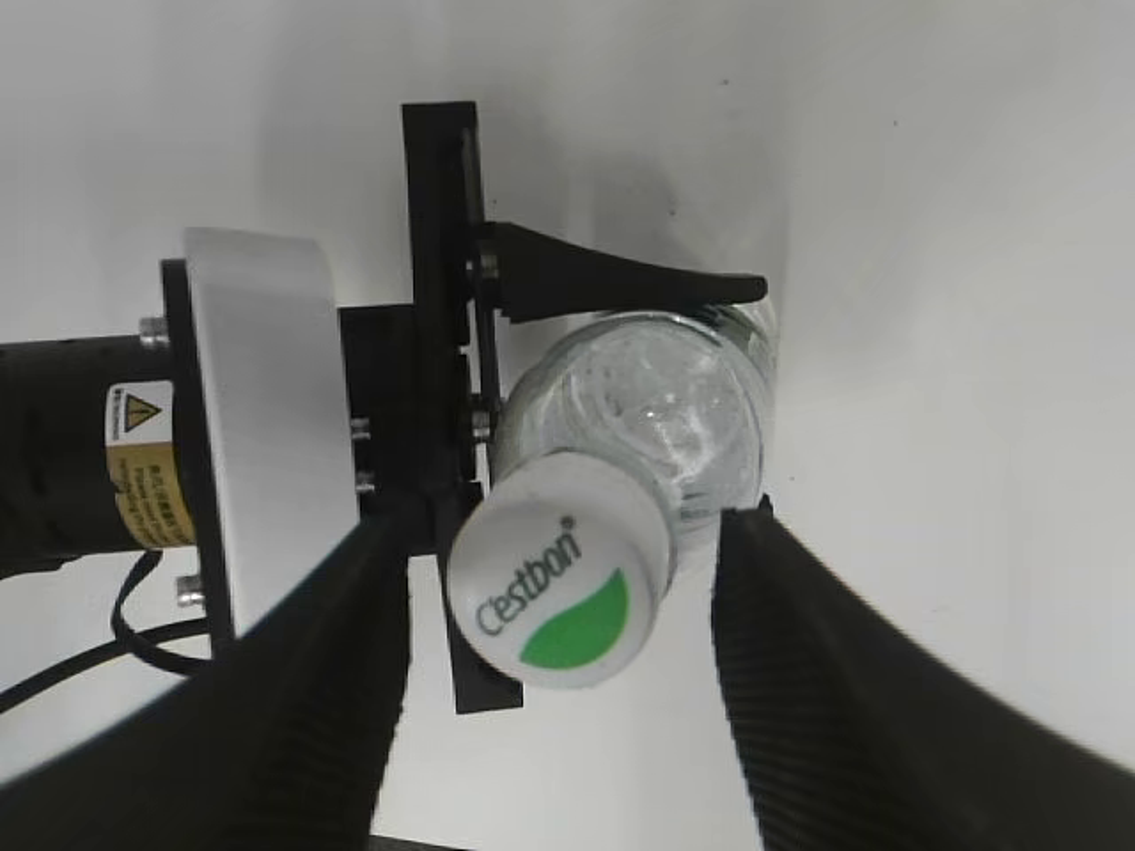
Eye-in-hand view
How wide do my fingers need to spread to hold the white cap at x=561, y=559, in cm?
Roughly 2.8 centimetres.
